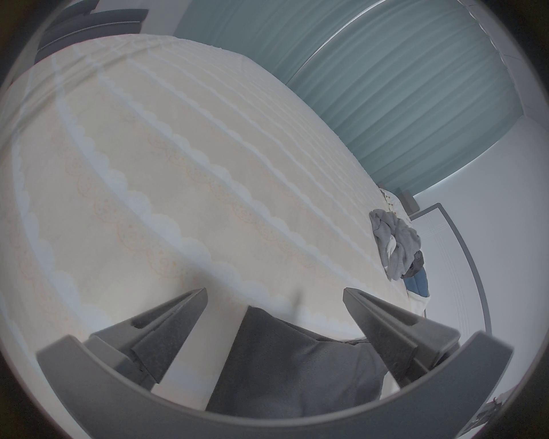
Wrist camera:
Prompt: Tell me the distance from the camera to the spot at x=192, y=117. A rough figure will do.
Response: 15 centimetres

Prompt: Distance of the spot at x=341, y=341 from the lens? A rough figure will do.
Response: 14 centimetres

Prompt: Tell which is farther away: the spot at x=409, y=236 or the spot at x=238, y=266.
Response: The spot at x=409, y=236

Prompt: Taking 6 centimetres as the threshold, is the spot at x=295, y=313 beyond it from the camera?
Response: Yes

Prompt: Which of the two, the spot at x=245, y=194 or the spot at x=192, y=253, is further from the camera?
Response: The spot at x=245, y=194

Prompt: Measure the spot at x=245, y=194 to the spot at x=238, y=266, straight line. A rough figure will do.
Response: 7 centimetres

